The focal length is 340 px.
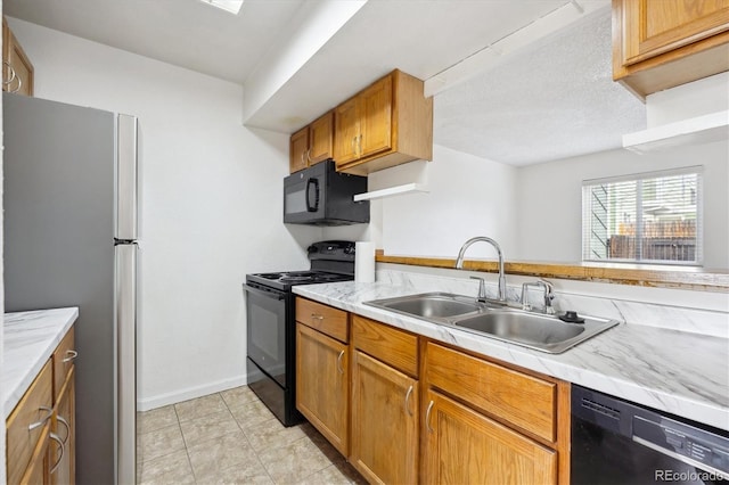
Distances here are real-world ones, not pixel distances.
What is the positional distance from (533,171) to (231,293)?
464 cm

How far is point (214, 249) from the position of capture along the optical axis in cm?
258

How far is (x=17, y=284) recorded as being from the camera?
1310mm

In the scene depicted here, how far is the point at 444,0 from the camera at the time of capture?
1376mm

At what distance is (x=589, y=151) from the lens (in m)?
4.36

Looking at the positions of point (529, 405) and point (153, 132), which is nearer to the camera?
point (529, 405)

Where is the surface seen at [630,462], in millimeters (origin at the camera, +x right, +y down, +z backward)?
(624, 517, -789)

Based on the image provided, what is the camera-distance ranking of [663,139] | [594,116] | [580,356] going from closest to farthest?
1. [580,356]
2. [663,139]
3. [594,116]

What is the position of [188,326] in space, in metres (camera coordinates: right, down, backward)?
(-1.30, 0.62, -2.49)

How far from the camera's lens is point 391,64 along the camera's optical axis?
6.05 feet

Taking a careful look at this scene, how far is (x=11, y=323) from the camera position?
1183 millimetres

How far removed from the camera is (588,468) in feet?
2.79

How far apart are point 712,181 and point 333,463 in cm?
447

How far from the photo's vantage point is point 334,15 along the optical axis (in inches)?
62.2

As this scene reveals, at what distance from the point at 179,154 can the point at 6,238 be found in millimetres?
1307

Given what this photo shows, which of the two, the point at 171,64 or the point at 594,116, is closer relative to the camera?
the point at 171,64

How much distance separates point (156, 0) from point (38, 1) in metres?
0.65

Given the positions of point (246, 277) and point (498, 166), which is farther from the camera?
point (498, 166)

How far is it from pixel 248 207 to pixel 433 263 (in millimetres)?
1582

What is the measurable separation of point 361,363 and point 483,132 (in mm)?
2884

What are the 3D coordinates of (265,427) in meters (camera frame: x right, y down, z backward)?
(-0.61, 1.15, -2.08)

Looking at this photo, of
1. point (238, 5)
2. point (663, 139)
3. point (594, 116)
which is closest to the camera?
point (663, 139)

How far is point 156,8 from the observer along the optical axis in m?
1.86
